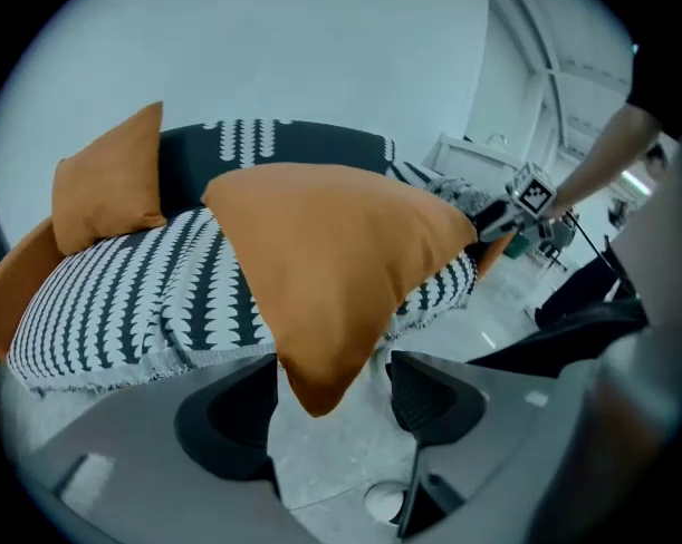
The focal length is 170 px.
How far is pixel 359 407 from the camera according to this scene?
282 millimetres

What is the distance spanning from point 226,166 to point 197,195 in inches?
5.53

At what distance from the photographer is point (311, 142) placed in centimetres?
52.5

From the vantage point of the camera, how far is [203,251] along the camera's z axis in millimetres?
299

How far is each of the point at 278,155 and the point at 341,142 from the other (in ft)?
0.81

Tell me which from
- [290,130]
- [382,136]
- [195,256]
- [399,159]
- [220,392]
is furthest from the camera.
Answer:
[399,159]

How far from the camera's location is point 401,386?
0.252ft

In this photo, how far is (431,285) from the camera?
303 millimetres

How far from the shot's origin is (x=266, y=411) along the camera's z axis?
6.5 centimetres

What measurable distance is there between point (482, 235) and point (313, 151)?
605mm

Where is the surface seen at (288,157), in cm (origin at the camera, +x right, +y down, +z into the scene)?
(-18.8, -41.1, 52.4)

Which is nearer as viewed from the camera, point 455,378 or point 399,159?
point 455,378

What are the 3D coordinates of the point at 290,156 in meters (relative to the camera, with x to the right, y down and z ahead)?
(-0.180, -0.416, 0.524)

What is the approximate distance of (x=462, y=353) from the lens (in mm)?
459

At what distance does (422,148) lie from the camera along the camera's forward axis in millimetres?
781

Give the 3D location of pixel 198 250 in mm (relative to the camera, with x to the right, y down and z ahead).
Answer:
(-310, -49, 301)

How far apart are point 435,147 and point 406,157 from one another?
24.0 centimetres

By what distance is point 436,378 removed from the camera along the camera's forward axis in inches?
1.99

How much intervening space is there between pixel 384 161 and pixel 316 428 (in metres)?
0.94

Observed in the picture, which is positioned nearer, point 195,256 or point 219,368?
point 219,368

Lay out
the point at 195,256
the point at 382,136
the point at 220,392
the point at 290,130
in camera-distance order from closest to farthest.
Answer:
the point at 220,392 < the point at 195,256 < the point at 290,130 < the point at 382,136

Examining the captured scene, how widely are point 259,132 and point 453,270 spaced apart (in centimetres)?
71.7

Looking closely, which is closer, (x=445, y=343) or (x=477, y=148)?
(x=445, y=343)
